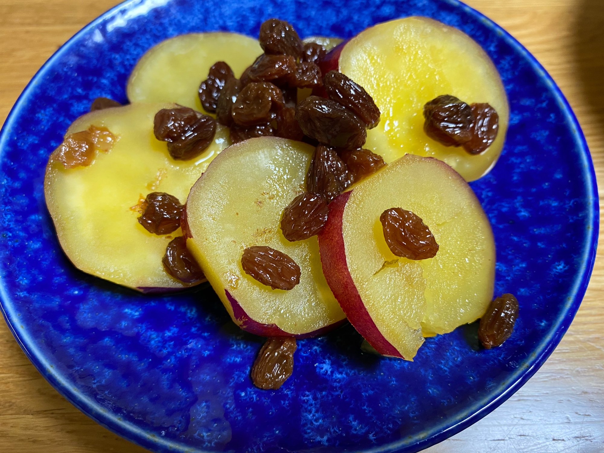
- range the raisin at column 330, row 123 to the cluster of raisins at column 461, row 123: 0.037 meters
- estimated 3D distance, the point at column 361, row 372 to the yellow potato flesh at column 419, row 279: 0.028 meters
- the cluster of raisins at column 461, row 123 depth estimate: 0.130 meters
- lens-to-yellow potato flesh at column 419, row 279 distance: 0.116 meters
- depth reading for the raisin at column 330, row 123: 0.119 meters
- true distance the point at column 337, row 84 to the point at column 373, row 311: 0.056 meters
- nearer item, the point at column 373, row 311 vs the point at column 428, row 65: the point at column 373, row 311
